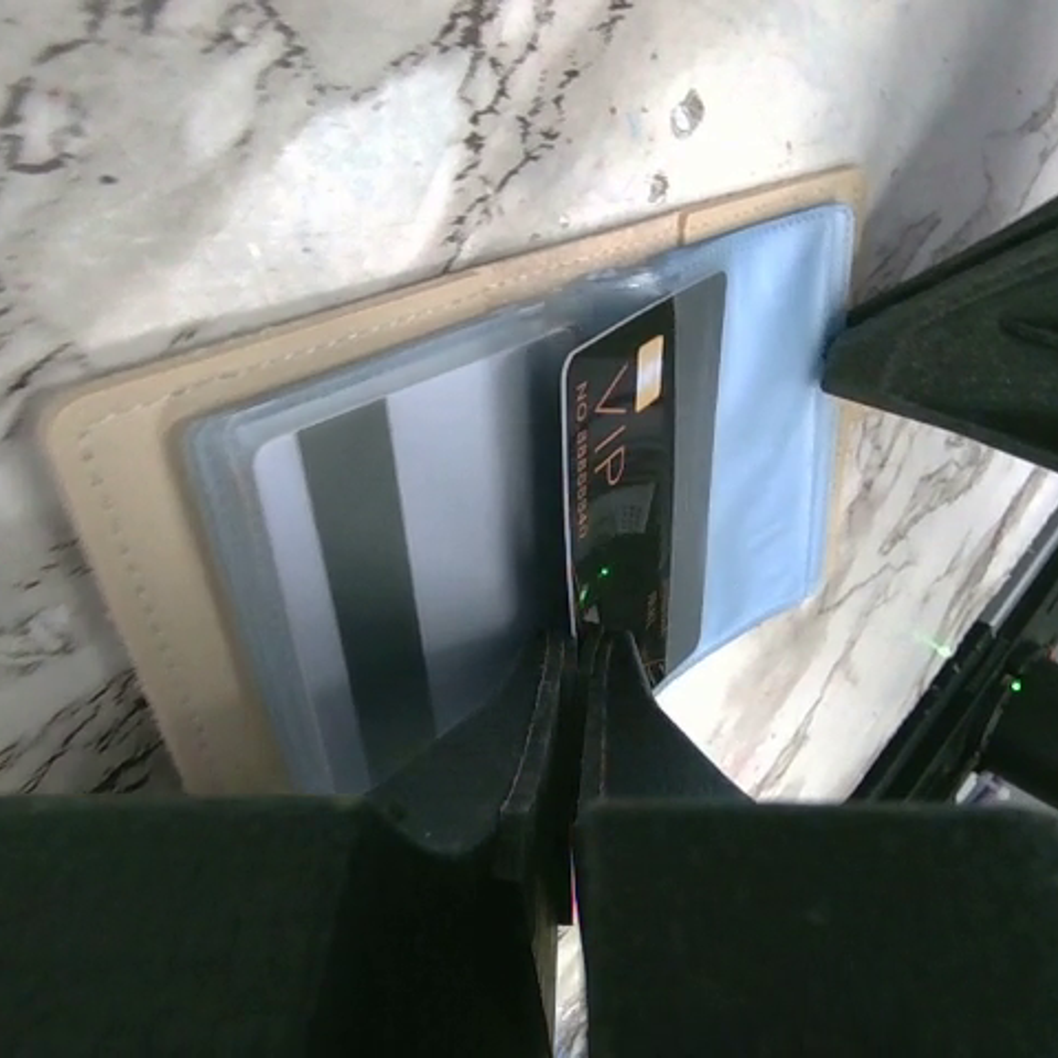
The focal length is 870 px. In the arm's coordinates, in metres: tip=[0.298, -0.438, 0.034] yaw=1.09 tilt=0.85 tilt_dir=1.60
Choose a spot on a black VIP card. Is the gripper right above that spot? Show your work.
Black VIP card: pixel (649, 463)
Spot straight below the gripper: (522, 612)
Offset right in the image ≈ 0.018 m
Offset up in the image ≈ 0.028 m
Image right, in the arm's axes = (cos(yaw), sin(yaw)) = (cos(1.09), sin(1.09)) = (0.462, 0.887)
Image up, in the arm's axes = (-sin(yaw), cos(yaw)) = (-0.887, 0.462)
Move = offset right * image right + offset up * image up = 0.018 * (0.462, 0.887) + 0.028 * (-0.887, 0.462) = (-0.017, 0.029) m
Goal = tip + move = (0.298, -0.438) + (-0.017, 0.029) = (0.281, -0.409) m
Length of the move = sqrt((-0.017)^2 + 0.029^2) = 0.034 m
Lined up (within 0.02 m)? 0.034 >= 0.02, so no
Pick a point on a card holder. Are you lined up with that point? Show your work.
Card holder: pixel (109, 508)
Spot straight below the gripper: (522, 612)
Offset right in the image ≈ -0.061 m
Offset up in the image ≈ 0.044 m
Image right, in the arm's axes = (cos(yaw), sin(yaw)) = (cos(1.09), sin(1.09)) = (0.462, 0.887)
Image up, in the arm's axes = (-sin(yaw), cos(yaw)) = (-0.887, 0.462)
Move = offset right * image right + offset up * image up = -0.061 * (0.462, 0.887) + 0.044 * (-0.887, 0.462) = (-0.067, -0.034) m
Goal = tip + move = (0.298, -0.438) + (-0.067, -0.034) = (0.231, -0.472) m
Length of the move = sqrt((-0.067)^2 + (-0.034)^2) = 0.075 m
Lined up (within 0.02 m)? 0.075 >= 0.02, so no
